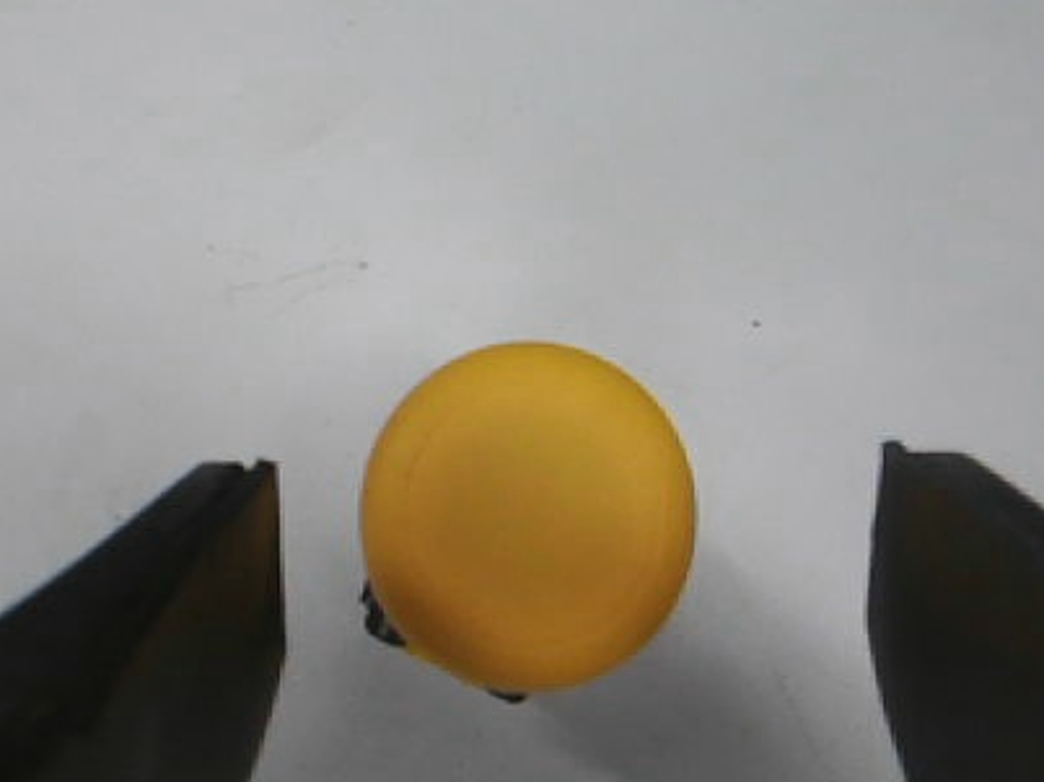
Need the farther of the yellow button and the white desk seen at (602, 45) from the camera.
The white desk

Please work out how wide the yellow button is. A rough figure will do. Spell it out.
Thirty-eight millimetres

